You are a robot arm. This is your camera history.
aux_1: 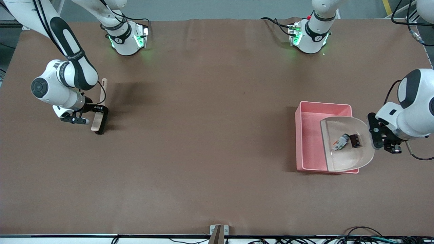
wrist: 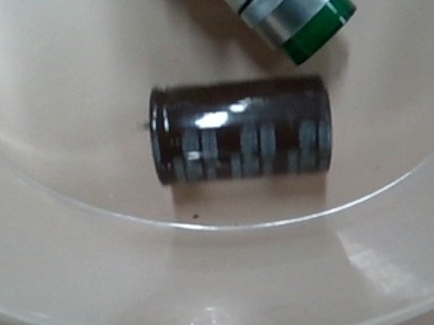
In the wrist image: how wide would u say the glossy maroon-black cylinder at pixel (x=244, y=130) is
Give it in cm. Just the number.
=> 3.0
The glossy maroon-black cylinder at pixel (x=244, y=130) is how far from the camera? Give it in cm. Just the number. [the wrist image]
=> 16.8
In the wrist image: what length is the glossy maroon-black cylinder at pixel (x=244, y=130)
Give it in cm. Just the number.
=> 5.3
